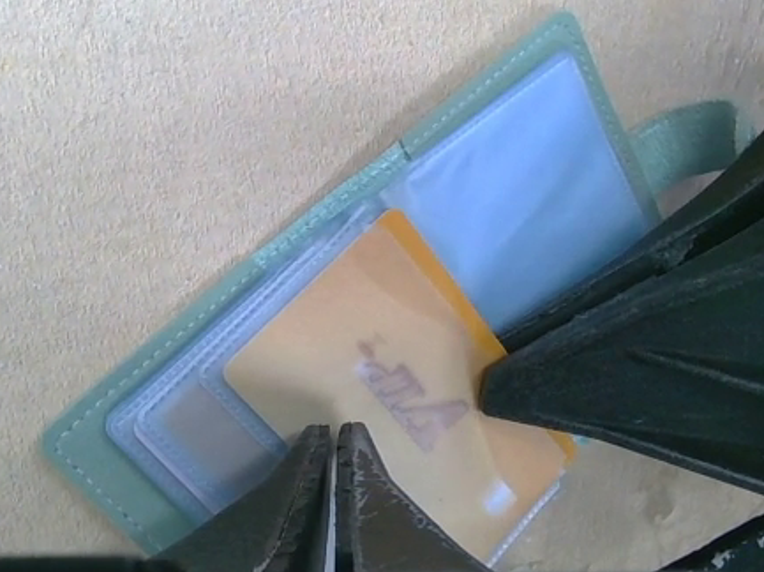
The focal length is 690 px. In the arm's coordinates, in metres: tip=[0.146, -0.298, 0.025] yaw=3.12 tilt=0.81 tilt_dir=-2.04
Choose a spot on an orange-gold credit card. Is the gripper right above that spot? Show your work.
Orange-gold credit card: pixel (362, 371)
Going straight down, the gripper lands at: (306, 421)
Error right in the picture ~ 0.011 m
Error up in the picture ~ 0.012 m
Picture right, in the arm's axes = (cos(yaw), sin(yaw)) = (cos(3.12), sin(3.12)) = (-1.000, 0.022)
Picture up, in the arm's axes = (-sin(yaw), cos(yaw)) = (-0.022, -1.000)
Move = error right * picture right + error up * picture up = 0.011 * (-1.000, 0.022) + 0.012 * (-0.022, -1.000) = (-0.011, -0.012) m
Target = tip + move = (0.146, -0.298) + (-0.011, -0.012) = (0.135, -0.310) m
Length of the move = sqrt((-0.011)**2 + (-0.012)**2) = 0.016 m
Lined up (within 0.02 m)? 0.016 < 0.02, so yes
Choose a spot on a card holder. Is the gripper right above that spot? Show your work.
Card holder: pixel (106, 424)
Going straight down, the gripper lands at: (306, 421)
Error right in the picture ~ -0.045 m
Error up in the picture ~ 0.005 m
Picture right, in the arm's axes = (cos(yaw), sin(yaw)) = (cos(3.12), sin(3.12)) = (-1.000, 0.022)
Picture up, in the arm's axes = (-sin(yaw), cos(yaw)) = (-0.022, -1.000)
Move = error right * picture right + error up * picture up = -0.045 * (-1.000, 0.022) + 0.005 * (-0.022, -1.000) = (0.045, -0.006) m
Target = tip + move = (0.146, -0.298) + (0.045, -0.006) = (0.191, -0.304) m
Length of the move = sqrt(0.045**2 + (-0.006)**2) = 0.045 m
Lined up (within 0.02 m)? 0.045 >= 0.02, so no
